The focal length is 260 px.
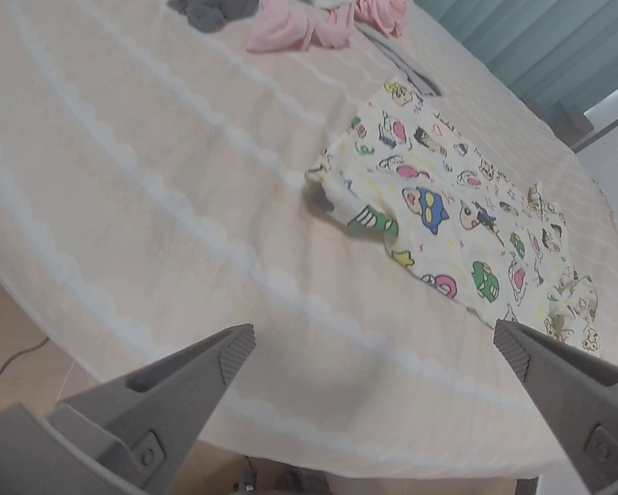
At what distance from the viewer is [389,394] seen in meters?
0.18

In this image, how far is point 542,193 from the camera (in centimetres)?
45.9

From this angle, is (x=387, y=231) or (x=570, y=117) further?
(x=570, y=117)

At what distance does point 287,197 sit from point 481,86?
2.812 ft

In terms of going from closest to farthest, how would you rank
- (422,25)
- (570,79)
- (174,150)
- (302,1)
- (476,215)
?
(174,150), (476,215), (302,1), (422,25), (570,79)

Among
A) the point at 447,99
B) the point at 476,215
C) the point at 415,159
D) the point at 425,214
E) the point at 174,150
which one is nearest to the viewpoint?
the point at 174,150

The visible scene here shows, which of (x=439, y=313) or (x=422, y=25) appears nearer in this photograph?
(x=439, y=313)

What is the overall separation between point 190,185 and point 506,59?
1719 millimetres

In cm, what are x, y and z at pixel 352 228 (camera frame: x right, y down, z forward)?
(3.6, -1.5, 21.3)

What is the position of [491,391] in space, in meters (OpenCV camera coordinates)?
(0.175, 0.159, 0.207)

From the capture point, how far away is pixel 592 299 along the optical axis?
0.32m

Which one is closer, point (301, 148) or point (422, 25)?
point (301, 148)

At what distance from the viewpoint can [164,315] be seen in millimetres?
147

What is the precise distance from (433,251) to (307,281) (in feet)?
0.39

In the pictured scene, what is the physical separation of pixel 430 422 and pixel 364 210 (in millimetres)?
184

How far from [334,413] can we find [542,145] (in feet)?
3.37

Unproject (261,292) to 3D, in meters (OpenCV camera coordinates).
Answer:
(-0.031, 0.029, 0.171)

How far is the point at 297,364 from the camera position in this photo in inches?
6.49

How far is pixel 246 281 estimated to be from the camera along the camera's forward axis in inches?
6.68

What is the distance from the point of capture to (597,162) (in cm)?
72.1

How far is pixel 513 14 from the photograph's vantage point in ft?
2.27

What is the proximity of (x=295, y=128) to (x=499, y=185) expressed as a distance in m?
0.37

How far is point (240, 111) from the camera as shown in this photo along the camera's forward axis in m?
0.21
